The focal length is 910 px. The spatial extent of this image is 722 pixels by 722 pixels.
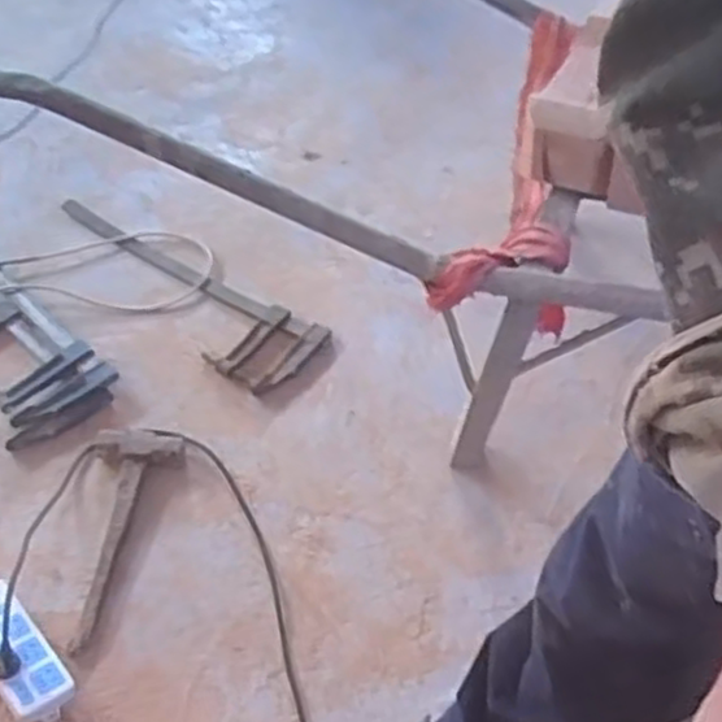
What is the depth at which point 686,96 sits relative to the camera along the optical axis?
0.312 meters

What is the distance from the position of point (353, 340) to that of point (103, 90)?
0.790 m

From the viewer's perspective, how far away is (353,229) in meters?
1.068

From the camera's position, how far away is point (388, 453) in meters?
1.382

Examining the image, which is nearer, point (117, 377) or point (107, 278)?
point (117, 377)

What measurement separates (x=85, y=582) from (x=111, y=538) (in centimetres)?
7.0

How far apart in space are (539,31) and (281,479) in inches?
32.62

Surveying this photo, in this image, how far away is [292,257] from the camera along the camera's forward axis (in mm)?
1603

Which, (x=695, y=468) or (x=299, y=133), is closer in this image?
(x=695, y=468)

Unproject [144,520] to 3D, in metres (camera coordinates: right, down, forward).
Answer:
(-0.305, 0.223, 1.251)

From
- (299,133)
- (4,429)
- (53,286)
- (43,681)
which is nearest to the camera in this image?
(43,681)

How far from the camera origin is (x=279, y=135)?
1.806 meters

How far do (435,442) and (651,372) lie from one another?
1.079 metres

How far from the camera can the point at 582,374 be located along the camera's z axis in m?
1.493

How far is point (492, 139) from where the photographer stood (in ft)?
6.243

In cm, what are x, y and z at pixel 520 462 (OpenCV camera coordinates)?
(23.8, 15.5, 140.5)

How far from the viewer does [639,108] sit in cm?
32.0

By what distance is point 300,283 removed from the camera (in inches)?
61.74

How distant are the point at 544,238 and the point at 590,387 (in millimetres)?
433

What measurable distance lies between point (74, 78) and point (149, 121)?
0.209m

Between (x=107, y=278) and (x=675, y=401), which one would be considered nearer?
(x=675, y=401)

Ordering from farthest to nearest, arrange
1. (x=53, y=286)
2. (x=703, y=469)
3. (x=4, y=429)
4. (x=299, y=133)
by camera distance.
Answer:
(x=299, y=133), (x=53, y=286), (x=4, y=429), (x=703, y=469)

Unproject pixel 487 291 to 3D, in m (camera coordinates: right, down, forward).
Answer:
(0.148, -0.083, 1.105)
